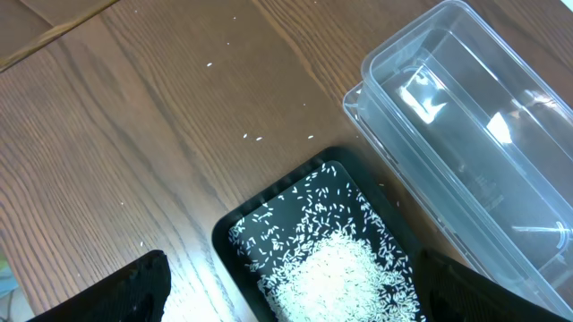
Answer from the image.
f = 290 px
camera depth of point (367, 155) ... 373 mm.
lens-to-point (79, 235) distance ... 362 mm.
point (68, 71) depth (from camera) ... 403 mm.
